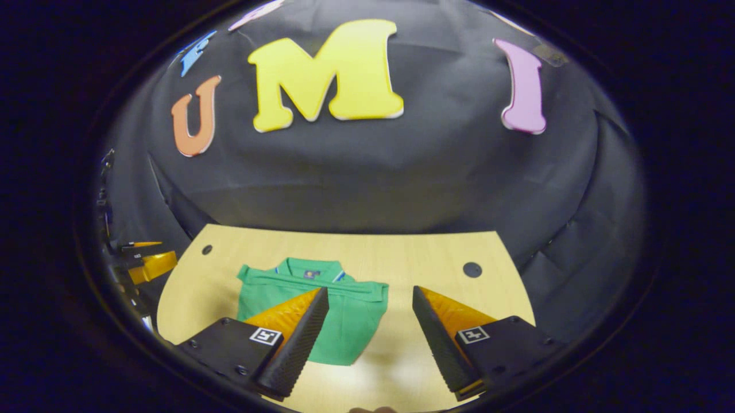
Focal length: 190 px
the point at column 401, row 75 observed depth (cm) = 26
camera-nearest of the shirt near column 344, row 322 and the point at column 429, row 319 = point at column 429, row 319
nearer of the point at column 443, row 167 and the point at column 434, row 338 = point at column 434, row 338
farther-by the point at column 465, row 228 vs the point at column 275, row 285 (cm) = 12
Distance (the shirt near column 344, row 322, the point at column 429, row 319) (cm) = 29
